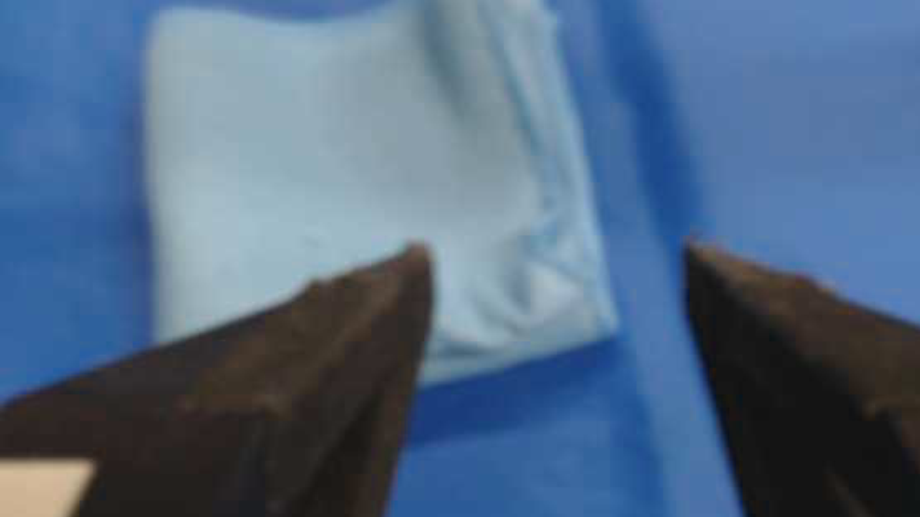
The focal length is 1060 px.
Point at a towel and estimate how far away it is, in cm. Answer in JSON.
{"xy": [365, 168], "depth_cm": 34.7}
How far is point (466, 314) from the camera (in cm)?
30.8
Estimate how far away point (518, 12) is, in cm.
36.2
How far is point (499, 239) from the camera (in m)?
0.32
